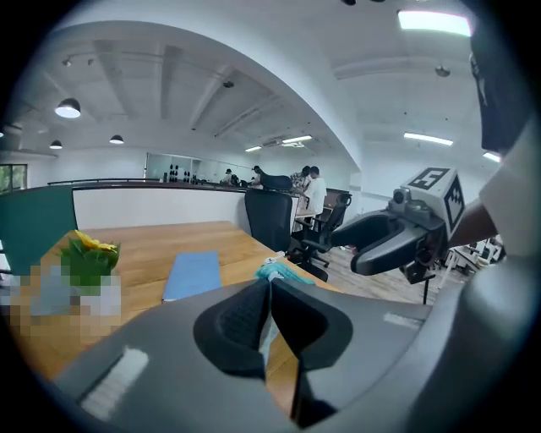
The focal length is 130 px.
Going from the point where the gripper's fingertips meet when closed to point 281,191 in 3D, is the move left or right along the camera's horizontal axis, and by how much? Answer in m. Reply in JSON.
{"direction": "right", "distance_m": 0.092}

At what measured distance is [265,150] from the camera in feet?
17.805

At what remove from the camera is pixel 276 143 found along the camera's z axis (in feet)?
14.885

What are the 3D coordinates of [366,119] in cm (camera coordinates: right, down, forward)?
(250.2, -251.1, 237.2)

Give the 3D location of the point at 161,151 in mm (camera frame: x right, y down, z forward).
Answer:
(-4027, -2363, 3542)

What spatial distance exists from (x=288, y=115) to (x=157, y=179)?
17.309 feet

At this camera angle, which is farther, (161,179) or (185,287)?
(161,179)

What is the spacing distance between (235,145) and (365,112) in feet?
16.927

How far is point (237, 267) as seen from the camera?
40.8 cm

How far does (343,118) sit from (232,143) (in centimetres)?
485.8

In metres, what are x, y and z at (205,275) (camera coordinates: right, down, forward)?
(-0.187, 0.173, 0.327)

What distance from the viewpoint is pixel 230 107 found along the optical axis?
3089 millimetres

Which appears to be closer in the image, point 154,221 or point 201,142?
point 154,221

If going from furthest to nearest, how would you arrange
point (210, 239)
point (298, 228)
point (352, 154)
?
point (352, 154) > point (298, 228) > point (210, 239)

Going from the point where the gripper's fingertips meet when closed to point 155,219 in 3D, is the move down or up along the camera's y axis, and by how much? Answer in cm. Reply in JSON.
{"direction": "up", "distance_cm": 3.3}

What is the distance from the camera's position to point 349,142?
233.4 centimetres

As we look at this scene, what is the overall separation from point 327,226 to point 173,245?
61.53 inches

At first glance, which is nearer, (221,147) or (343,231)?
(343,231)

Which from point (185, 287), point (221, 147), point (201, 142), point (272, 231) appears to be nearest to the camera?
point (185, 287)

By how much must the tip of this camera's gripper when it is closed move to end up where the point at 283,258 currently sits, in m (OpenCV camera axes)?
(0.047, 0.125, 0.407)

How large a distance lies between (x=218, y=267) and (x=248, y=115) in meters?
4.567

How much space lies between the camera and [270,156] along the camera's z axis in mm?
5378

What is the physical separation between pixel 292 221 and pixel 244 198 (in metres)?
0.715

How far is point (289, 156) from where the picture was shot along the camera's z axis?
16.924 ft

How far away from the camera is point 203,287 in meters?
0.285

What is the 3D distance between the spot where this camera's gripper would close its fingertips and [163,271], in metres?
0.398

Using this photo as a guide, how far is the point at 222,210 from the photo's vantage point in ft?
2.729
